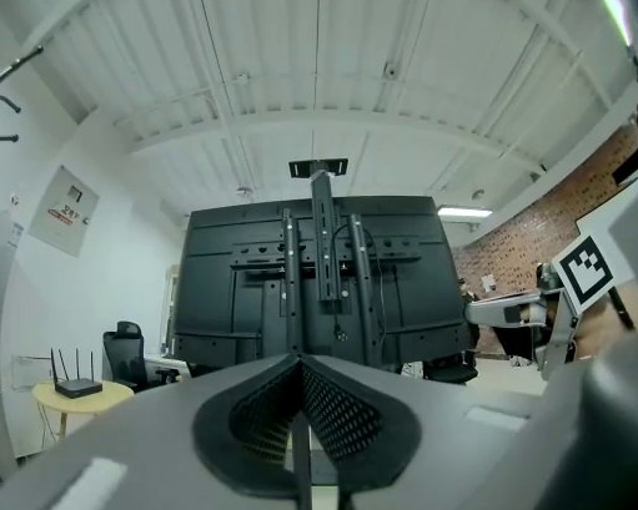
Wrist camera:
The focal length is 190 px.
Operator: How far does the point at column 149, row 155 sit from the dark screen near column 227, row 299?
(A) 1.12m
(B) 0.38m
(C) 0.65m
(D) 1.92m
Robot: (D) 1.92m
Operator: How far from the camera would you say the dark screen near column 227, row 299 is?
(A) 1.31m
(B) 0.90m
(C) 0.61m
Robot: (C) 0.61m
Operator: Please estimate how far the point at column 287, row 104 lies from the point at column 343, row 135.
(A) 0.63m
(B) 0.43m
Robot: (A) 0.63m
Operator: The point at column 287, row 104 closer than the point at column 343, row 135?
(A) No
(B) Yes
Robot: (B) Yes
Operator: Estimate how far from the lens the point at column 129, row 352 is.
(A) 2.79m
(B) 1.78m
(C) 1.13m
(D) 4.37m
Robot: (C) 1.13m
Operator: Which one's further back, the point at column 212, row 191 or the point at column 149, row 155?
(A) the point at column 212, row 191
(B) the point at column 149, row 155
Robot: (A) the point at column 212, row 191
Operator: Tell me the distance between the camera and the point at column 316, row 163.
(A) 0.74m
(B) 1.52m
Robot: (A) 0.74m
